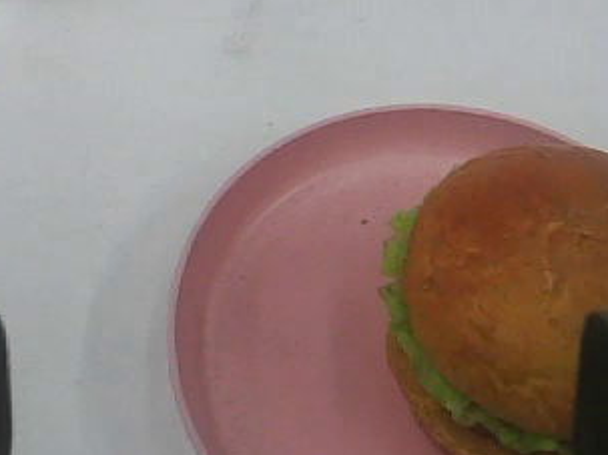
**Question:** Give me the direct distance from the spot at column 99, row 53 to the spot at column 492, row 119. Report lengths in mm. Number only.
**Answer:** 200

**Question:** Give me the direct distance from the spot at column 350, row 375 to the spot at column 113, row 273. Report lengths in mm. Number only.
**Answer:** 109

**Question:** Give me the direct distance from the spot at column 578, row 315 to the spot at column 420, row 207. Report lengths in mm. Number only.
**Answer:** 75

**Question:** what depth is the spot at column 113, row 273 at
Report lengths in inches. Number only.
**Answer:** 16.6

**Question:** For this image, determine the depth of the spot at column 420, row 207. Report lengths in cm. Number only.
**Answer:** 35.4

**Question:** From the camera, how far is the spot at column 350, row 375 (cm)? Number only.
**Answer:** 38.8

